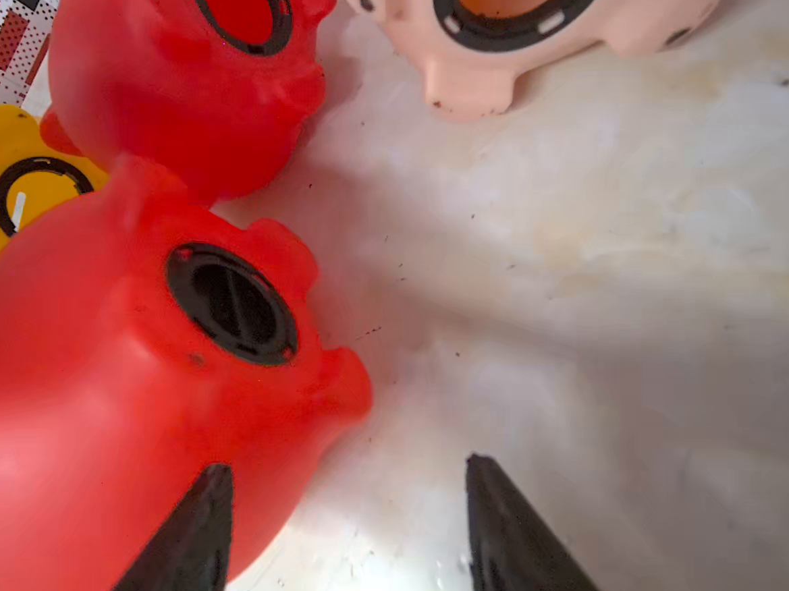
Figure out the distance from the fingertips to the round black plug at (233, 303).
The round black plug at (233, 303) is located 53 millimetres from the end effector's fingertips.
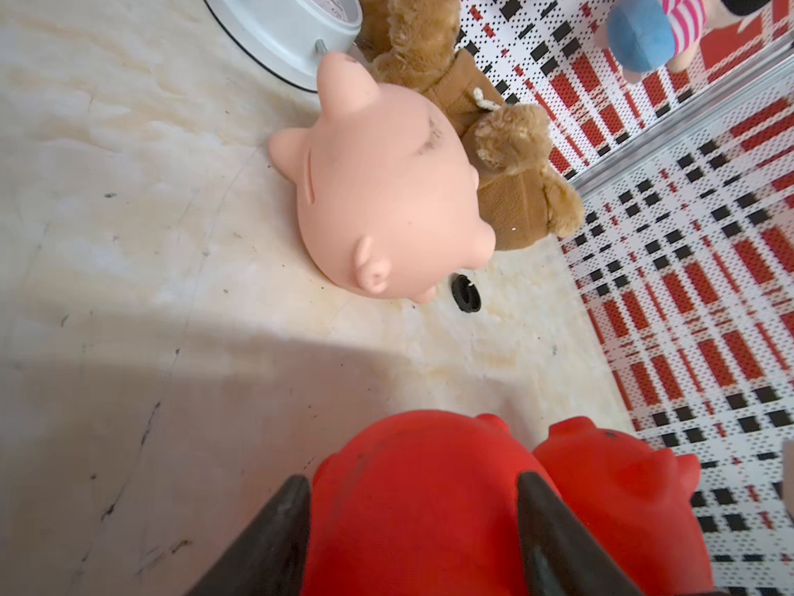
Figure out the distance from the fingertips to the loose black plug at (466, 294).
The loose black plug at (466, 294) is located 245 millimetres from the end effector's fingertips.
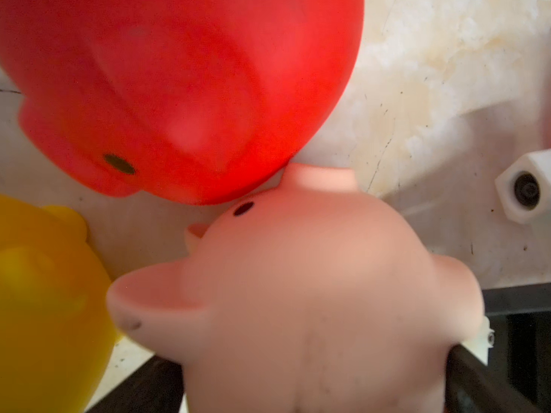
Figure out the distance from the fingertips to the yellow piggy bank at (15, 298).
The yellow piggy bank at (15, 298) is located 87 millimetres from the end effector's fingertips.
